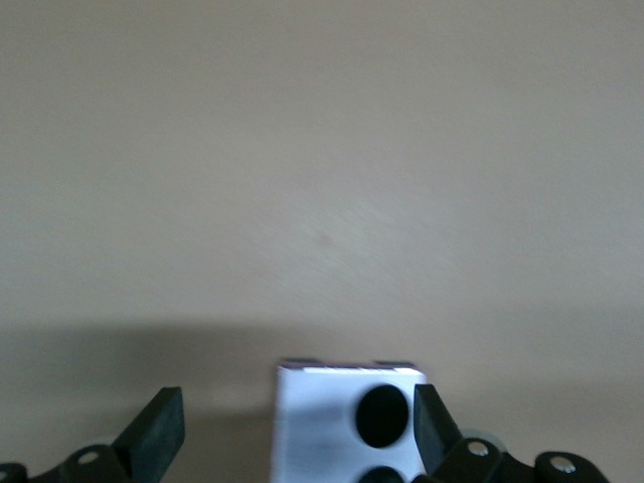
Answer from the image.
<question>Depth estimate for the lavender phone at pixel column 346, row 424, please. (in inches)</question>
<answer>About 8.0 in</answer>
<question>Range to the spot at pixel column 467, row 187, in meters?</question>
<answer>About 0.236 m</answer>
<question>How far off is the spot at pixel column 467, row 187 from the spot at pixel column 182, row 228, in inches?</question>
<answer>About 6.6 in</answer>
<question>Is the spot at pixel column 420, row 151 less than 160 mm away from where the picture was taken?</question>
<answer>No</answer>
